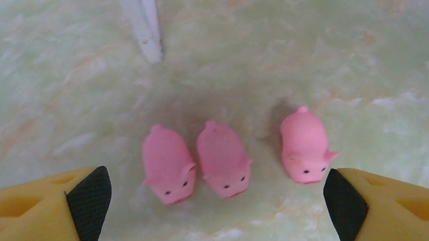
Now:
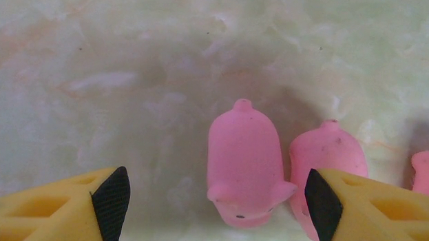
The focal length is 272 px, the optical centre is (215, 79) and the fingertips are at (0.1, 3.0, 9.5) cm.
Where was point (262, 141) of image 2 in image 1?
[170, 144]
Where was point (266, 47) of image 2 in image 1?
[172, 91]
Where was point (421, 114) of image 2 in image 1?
[280, 101]
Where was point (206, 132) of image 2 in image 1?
[141, 151]
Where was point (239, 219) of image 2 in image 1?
[169, 195]
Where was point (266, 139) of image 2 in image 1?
[173, 142]
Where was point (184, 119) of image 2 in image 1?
[130, 151]
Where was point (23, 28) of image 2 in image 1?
[17, 127]
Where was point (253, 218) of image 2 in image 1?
[177, 192]
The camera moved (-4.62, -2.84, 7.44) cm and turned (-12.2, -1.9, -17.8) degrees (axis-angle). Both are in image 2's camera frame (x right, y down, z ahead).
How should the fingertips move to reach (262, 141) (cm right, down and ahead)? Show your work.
Match in image 1: (170, 144)
Lens distortion: small
With the camera's turn undone = (170, 144) rotated by (12.2, 1.9, 17.8) degrees = (172, 71)
Parallax in x = 172 - 262 = -90 px
Pixels from centre = 172 - 215 = -43 px
Depth = (focal length · move right - pixels from centre · move ahead) / parallax = (272 · (-4.62) - (-43) · 7.44) / (-90) = (-1256.64 - (-319.92)) / (-90) = -936.72 / (-90) = 10.4 cm
Right of the camera = (x - centre x) · depth / focal length = (262 - 215) · 10.4 / 272 = 1.8 cm
Down from the camera = (y - centre y) · depth / focal length = (141 - 79) · 10.4 / 272 = 2.4 cm
Offset = (right, down, depth) - fingertips = (1.8, 2.4, 10.4) - (0.1, 3.0, 9.5) = (1.7, -0.6, 0.9) cm
Between the fingers? maybe
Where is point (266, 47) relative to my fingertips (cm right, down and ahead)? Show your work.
Match in image 1: (172, 91)
Lens distortion: small
With the camera's turn undone = (172, 91) rotated by (12.2, 1.9, 17.8) degrees = (188, 21)
Parallax in x = 188 - 266 = -78 px
Pixels from centre = 188 - 215 = -27 px
Depth = (focal length · move right - pixels from centre · move ahead) / parallax = (272 · (-4.62) - (-27) · 7.44) / (-78) = (-1256.64 - (-200.88)) / (-78) = -1055.76 / (-78) = 13.5 cm
Right of the camera = (x - centre x) · depth / focal length = (266 - 215) · 13.5 / 272 = 2.5 cm
Down from the camera = (y - centre y) · depth / focal length = (47 - 79) · 13.5 / 272 = -1.6 cm
Offset = (right, down, depth) - fingertips = (2.5, -1.6, 13.5) - (0.1, 3.0, 9.5) = (2.4, -4.6, 4.0) cm
Between the fingers? no
